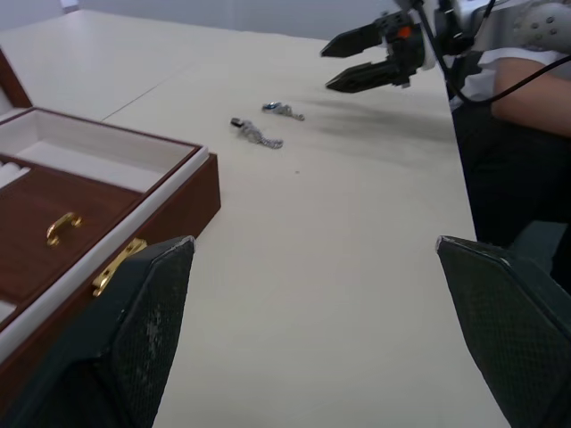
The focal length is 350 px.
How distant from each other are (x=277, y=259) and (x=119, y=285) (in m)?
0.183

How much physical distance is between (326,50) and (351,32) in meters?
0.038

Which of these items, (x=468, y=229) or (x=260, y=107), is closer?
(x=468, y=229)

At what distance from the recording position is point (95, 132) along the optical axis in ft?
0.903

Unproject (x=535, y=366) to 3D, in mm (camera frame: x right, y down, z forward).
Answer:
(45, 28, 63)

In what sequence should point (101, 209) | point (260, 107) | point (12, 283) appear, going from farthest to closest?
point (260, 107) → point (101, 209) → point (12, 283)

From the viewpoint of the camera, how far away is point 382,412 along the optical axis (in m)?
0.162

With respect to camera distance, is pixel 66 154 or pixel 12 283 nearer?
pixel 12 283

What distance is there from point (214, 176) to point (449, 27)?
27.0cm

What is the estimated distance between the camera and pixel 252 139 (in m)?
0.373

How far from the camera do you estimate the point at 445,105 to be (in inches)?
18.40

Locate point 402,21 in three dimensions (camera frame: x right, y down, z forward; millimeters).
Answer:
(116, -189, 345)

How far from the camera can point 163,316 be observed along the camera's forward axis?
0.075 metres

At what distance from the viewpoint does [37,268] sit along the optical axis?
0.156 metres

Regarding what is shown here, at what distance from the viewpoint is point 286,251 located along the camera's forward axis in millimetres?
250

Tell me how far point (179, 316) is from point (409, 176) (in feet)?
0.952

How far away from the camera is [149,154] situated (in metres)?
0.267

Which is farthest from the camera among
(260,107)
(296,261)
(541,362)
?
(260,107)

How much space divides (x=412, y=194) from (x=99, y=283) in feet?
0.829

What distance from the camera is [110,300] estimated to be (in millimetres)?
61

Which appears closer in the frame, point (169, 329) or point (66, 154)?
point (169, 329)

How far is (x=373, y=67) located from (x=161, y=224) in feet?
0.928

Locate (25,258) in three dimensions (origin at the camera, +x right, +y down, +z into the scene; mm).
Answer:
(-120, 21, 160)
